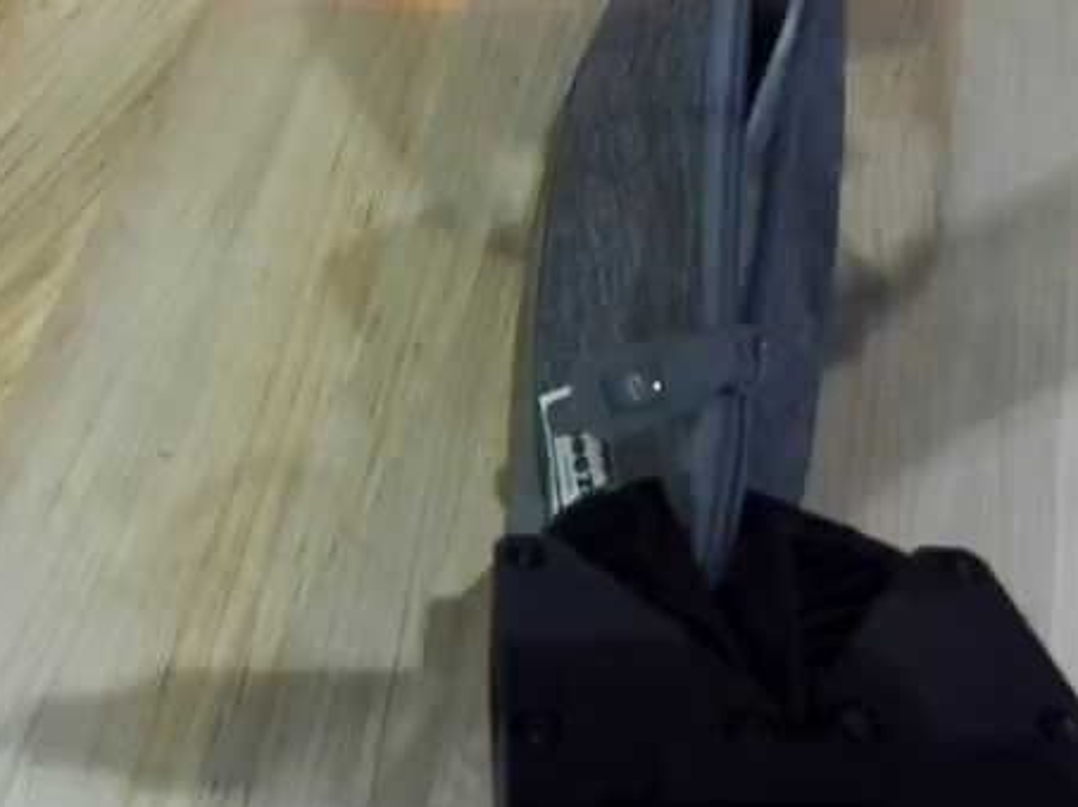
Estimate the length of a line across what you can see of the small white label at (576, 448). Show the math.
Actual span ~ 1.5 cm
Edge pixels: (546, 452), (606, 445)
Apparent span = sqrt((606 - 546)**2 + (452 - 445)**2) = 60 px
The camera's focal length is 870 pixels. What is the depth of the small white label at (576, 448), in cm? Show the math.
Distance from the camera = focal length * actual span / apparent span = 870 * 1.5 / 60 = 21.8 cm
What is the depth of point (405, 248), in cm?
28.4
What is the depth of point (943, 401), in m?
0.283
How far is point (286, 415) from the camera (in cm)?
26.3
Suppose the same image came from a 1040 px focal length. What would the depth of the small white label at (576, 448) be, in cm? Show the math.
Distance from the camera = focal length * actual span / apparent span = 1040 * 1.5 / 60 = 26.0 cm
